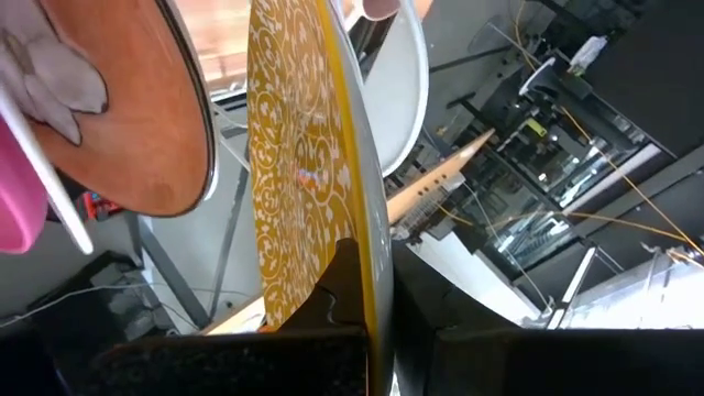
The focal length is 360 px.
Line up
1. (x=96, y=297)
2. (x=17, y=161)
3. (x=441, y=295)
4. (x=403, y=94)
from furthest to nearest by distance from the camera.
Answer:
(x=96, y=297) > (x=403, y=94) > (x=17, y=161) > (x=441, y=295)

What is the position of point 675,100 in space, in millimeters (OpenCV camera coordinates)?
(3089, -901, 3361)

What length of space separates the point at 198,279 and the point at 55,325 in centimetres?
123.7

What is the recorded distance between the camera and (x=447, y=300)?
0.224 feet

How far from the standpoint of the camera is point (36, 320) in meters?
1.771

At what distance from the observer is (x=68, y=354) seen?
171.3 cm

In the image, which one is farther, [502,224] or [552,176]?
[502,224]

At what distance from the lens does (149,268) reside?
6.834ft

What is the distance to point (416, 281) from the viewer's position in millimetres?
77

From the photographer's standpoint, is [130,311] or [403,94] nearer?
[403,94]

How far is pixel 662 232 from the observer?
3.809 metres

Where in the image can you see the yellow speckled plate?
(303, 165)

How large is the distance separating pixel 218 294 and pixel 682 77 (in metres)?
4.864

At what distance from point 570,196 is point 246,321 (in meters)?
4.066

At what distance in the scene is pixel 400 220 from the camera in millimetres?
3401

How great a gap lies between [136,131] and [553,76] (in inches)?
143.38

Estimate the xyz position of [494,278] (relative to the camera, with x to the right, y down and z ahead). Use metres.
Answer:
(1.877, 1.079, 4.647)

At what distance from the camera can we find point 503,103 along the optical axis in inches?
160.20
